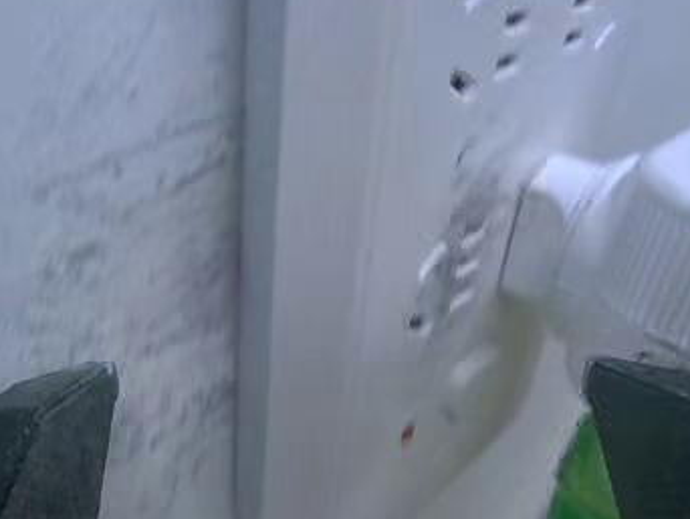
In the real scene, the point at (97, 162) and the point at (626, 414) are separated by 2.9 in, point to point.
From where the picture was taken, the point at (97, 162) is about 4.2 in away.
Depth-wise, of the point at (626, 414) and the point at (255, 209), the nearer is the point at (626, 414).
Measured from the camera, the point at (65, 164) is 4.1 in away.
